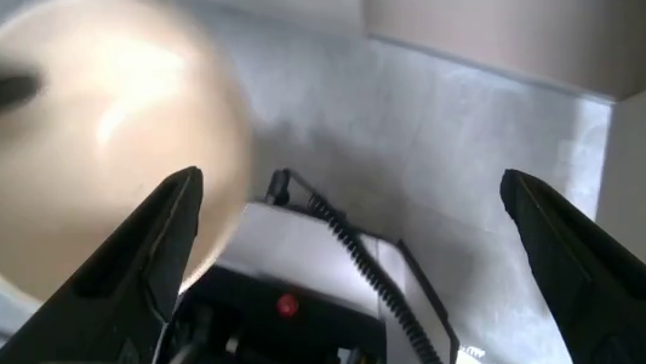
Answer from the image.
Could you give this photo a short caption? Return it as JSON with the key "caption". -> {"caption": "A gripper's view of a grey surface, with a blurry rounded object close to the camera"}
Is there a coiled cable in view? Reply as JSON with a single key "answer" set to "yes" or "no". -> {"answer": "yes"}
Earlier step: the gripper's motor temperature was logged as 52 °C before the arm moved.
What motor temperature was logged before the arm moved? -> The motor temperature was logged as 52 °C.
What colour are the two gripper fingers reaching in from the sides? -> Black
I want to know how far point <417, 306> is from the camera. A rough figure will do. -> approximately 487 mm
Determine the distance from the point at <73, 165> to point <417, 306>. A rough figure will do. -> approximately 399 mm
